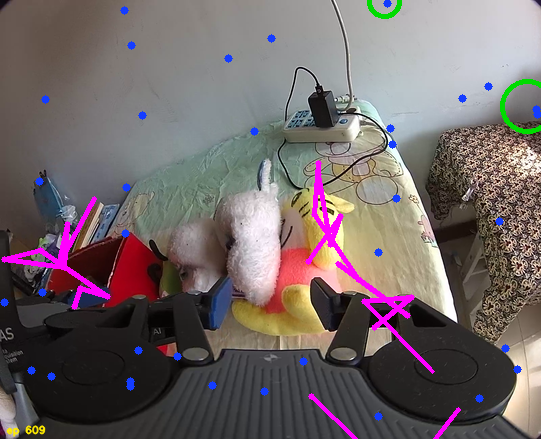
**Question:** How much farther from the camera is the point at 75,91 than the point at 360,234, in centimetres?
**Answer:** 19.8

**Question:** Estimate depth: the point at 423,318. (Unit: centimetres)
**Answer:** 7.1

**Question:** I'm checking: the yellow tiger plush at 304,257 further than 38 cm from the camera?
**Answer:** Nope

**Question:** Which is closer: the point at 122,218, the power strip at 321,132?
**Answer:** power strip at 321,132

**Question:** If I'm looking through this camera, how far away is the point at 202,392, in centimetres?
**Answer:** 4.3

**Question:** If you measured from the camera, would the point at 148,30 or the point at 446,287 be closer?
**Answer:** point at 446,287

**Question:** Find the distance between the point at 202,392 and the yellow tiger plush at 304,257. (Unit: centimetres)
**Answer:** 20.9

